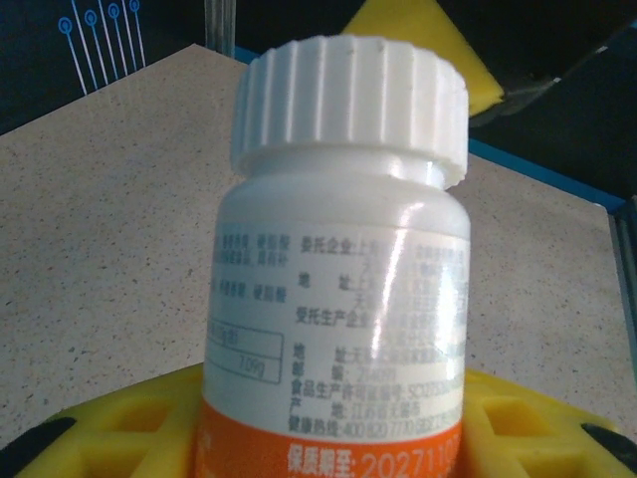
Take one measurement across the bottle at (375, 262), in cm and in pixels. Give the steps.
True size ≈ 4.4 cm
Edges: (213, 252), (468, 269)
Size in pixels = √((468 - 213)² + (269 - 252)²) = 256 px
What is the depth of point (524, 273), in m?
0.434
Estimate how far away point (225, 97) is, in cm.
56.6
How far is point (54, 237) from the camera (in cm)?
35.3
